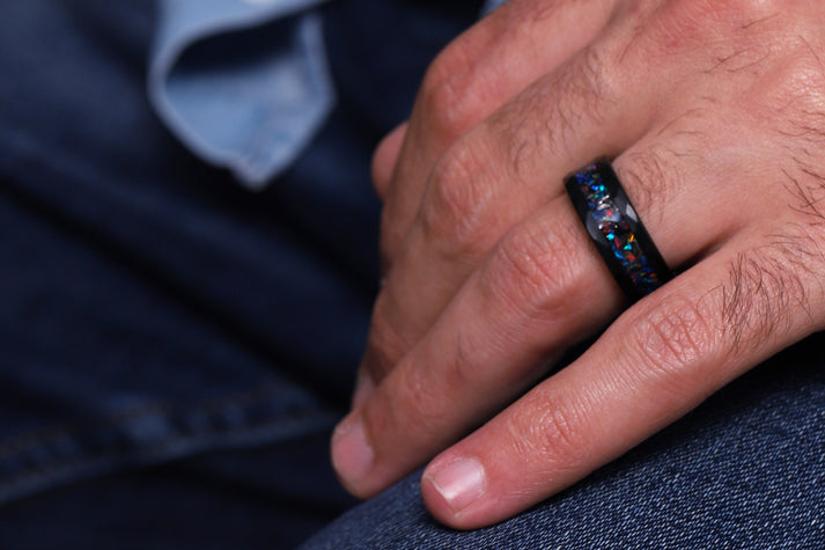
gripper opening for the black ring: 8 mm
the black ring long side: 21 mm
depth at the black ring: 260 mm
